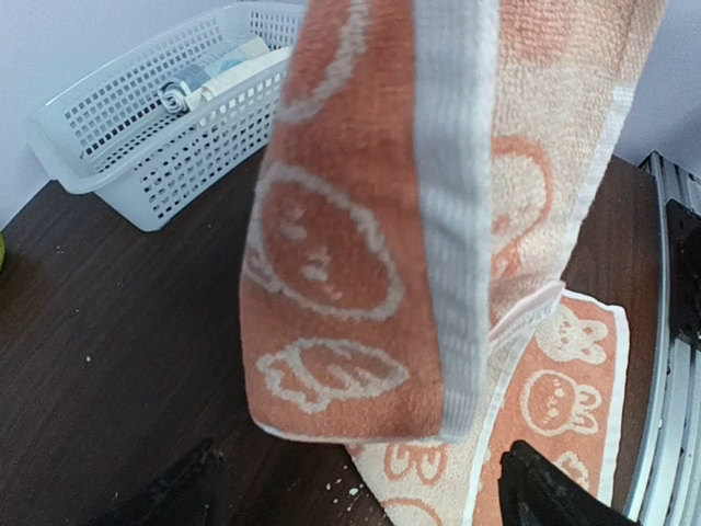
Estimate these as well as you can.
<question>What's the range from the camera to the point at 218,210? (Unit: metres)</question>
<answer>The camera is 0.323 m from the point at 218,210.</answer>
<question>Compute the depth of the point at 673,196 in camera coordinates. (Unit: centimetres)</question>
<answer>Close to 35.4 cm.</answer>
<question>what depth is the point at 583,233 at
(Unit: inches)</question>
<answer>The depth is 12.3 in.</answer>
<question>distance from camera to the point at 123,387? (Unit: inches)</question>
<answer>About 9.0 in.</answer>
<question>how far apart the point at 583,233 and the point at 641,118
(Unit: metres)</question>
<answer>Roughly 0.255 m in a straight line.</answer>
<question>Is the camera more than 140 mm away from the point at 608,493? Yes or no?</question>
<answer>Yes.</answer>
